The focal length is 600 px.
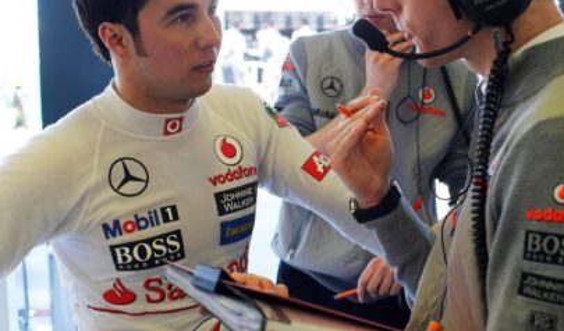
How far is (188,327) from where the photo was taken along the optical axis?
47.1 inches

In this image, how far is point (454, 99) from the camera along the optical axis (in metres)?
1.55

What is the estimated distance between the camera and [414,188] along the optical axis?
5.08 ft

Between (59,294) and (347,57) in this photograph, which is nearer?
(347,57)

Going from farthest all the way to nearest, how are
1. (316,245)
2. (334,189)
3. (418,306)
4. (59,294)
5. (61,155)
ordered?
(59,294) > (316,245) > (334,189) > (61,155) > (418,306)

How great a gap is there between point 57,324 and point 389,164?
245 cm

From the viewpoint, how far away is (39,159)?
3.57 ft

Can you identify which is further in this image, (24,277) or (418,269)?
(24,277)

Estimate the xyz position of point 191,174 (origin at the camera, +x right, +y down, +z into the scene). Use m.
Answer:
(-0.18, 0.02, 1.21)

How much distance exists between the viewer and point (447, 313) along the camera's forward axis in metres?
0.83

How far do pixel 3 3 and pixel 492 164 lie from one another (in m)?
2.18

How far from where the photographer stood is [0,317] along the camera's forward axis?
7.89 feet

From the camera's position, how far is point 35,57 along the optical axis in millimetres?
2641

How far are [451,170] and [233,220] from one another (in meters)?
0.65

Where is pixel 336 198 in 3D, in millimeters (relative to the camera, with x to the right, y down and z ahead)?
(123, 74, 1349)

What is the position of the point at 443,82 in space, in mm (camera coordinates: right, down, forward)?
(427, -219, 1567)

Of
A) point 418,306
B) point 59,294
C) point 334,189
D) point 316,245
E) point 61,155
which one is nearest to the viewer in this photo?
point 418,306

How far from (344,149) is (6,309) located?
1868 millimetres

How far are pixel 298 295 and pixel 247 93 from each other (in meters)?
0.64

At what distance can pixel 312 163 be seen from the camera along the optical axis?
1378mm

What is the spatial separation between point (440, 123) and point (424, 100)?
0.07 meters

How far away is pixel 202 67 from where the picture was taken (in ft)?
3.97

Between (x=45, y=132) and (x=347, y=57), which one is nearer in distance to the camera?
(x=45, y=132)
